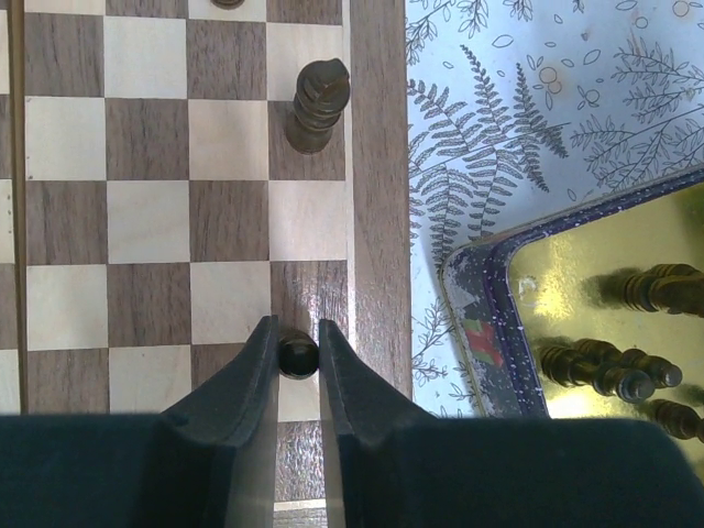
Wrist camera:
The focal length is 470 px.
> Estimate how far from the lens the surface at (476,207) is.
About 8.8 in
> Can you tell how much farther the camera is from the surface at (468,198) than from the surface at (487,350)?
About 1.2 in
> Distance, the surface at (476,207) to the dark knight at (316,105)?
About 4.3 in
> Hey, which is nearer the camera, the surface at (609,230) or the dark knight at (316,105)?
The dark knight at (316,105)
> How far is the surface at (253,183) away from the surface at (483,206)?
About 4.2 in
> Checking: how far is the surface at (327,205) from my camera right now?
About 7.2 in
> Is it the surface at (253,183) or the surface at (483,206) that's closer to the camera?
The surface at (253,183)
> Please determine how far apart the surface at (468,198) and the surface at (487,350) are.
About 2.8 in
